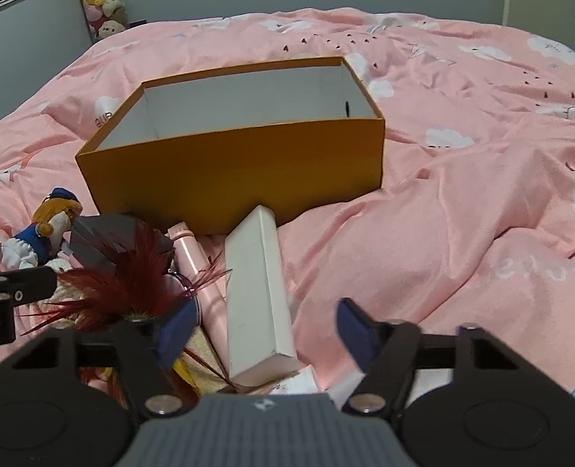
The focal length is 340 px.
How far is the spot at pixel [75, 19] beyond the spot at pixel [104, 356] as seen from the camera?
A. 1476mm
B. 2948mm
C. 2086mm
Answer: A
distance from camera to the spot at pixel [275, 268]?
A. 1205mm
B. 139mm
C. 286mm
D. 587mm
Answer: C
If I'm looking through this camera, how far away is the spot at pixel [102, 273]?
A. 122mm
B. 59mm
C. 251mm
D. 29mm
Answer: C
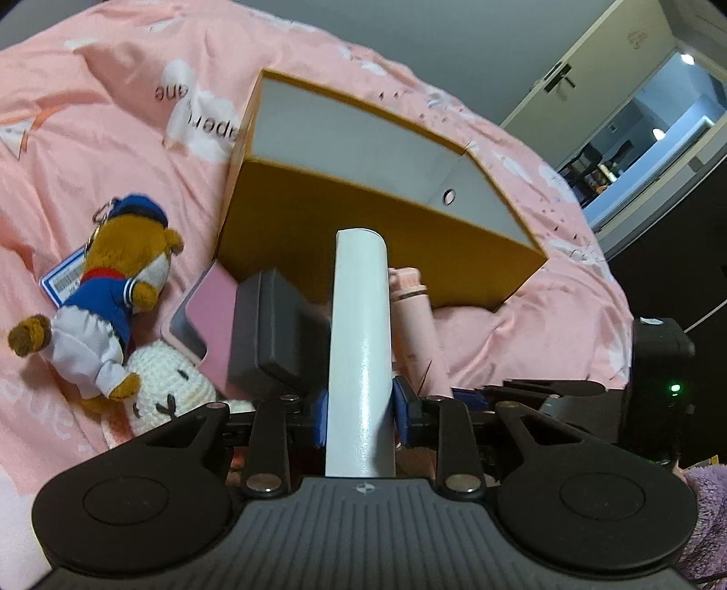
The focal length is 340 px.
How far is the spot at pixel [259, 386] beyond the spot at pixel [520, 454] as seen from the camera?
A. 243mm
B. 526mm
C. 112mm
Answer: C
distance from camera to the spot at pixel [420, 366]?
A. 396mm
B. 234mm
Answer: B
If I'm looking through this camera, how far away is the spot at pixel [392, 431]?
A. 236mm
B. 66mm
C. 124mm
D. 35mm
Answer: C
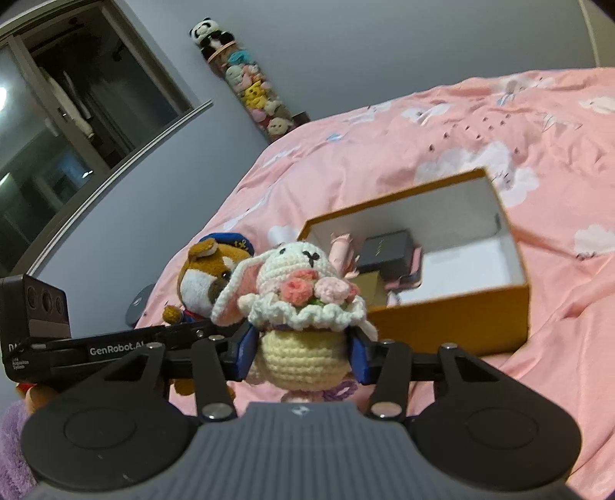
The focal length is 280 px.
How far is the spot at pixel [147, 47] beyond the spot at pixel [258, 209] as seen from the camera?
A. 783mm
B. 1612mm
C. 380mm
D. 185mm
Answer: A
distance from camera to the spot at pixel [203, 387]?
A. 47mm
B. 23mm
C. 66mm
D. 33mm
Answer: C
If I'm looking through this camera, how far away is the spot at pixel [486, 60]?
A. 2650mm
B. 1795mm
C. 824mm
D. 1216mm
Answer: D
